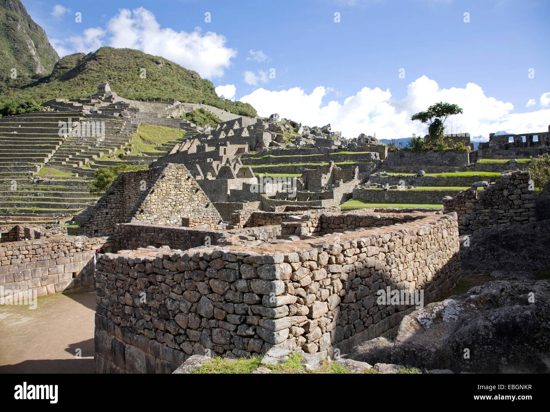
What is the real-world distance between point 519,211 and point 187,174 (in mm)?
9922

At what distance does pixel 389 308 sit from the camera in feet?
18.2

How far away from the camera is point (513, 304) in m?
4.47

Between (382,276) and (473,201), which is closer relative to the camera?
(382,276)

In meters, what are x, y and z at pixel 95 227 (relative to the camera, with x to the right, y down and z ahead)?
(-6.21, 0.74, 13.31)

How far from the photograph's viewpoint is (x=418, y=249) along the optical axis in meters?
6.36

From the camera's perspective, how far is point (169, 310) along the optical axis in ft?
15.5

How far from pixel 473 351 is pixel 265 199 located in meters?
26.0

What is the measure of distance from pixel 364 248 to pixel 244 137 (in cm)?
5147

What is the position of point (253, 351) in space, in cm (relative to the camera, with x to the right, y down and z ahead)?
(-22, 145, 383)

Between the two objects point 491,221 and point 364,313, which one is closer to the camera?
point 364,313

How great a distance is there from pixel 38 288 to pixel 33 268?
0.50m

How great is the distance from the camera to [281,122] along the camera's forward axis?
3088 inches

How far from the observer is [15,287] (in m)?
8.88

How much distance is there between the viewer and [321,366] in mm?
3401

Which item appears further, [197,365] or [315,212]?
[315,212]

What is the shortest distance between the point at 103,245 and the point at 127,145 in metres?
60.4

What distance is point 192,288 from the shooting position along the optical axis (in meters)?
4.39

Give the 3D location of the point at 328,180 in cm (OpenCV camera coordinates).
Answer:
(466, -226, 3387)

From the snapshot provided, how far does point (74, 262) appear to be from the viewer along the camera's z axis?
998 centimetres

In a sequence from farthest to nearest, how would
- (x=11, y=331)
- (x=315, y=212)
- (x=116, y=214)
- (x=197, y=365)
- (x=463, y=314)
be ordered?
(x=116, y=214), (x=315, y=212), (x=11, y=331), (x=463, y=314), (x=197, y=365)

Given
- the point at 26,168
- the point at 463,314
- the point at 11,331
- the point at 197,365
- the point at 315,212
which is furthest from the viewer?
the point at 26,168

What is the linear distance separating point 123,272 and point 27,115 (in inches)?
3346
